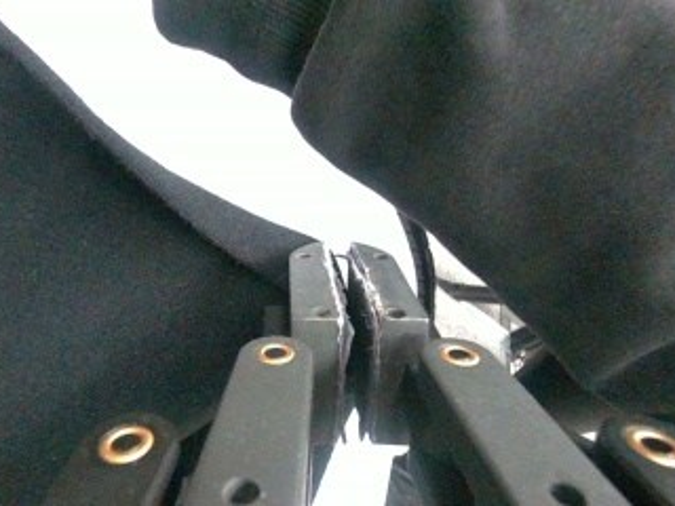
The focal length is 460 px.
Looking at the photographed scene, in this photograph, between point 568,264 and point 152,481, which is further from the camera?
point 568,264

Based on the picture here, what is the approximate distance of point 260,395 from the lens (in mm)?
62

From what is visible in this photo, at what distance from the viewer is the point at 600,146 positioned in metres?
0.129

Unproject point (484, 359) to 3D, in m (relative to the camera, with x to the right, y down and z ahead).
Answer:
(0.023, 0.017, 0.074)

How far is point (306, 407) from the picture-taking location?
60 millimetres

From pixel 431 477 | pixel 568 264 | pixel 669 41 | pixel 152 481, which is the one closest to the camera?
pixel 152 481

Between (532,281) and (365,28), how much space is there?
94 millimetres

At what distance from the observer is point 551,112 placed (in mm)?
128

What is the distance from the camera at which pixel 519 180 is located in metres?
0.138

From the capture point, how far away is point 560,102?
12.7 cm

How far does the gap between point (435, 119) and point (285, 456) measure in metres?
0.108

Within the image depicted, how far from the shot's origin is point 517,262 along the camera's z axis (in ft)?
0.499

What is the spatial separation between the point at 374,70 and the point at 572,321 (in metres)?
0.102

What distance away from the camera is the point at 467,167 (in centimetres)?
13.8

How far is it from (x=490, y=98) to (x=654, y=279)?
70 mm

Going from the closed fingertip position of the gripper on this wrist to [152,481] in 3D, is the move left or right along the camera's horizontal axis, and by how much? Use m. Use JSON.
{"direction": "left", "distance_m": 0.020}

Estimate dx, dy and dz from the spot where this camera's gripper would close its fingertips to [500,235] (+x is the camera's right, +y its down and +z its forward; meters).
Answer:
(0.051, -0.013, 0.034)

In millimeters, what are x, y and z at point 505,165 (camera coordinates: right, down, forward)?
(48, -25, 136)

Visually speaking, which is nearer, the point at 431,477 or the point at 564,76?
the point at 431,477

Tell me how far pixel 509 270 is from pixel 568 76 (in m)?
0.060

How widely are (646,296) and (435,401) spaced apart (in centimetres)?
10.4

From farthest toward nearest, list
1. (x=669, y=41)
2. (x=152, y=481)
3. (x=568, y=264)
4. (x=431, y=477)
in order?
(x=568, y=264) → (x=669, y=41) → (x=431, y=477) → (x=152, y=481)

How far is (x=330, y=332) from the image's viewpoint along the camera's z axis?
79mm

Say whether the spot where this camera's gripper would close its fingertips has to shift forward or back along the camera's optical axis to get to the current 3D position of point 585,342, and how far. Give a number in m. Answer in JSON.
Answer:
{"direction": "forward", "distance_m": 0.042}

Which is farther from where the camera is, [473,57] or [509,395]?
[473,57]

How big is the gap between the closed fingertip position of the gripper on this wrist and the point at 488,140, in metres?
0.061

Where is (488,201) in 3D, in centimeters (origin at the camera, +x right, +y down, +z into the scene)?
(4.5, -1.6, 14.2)
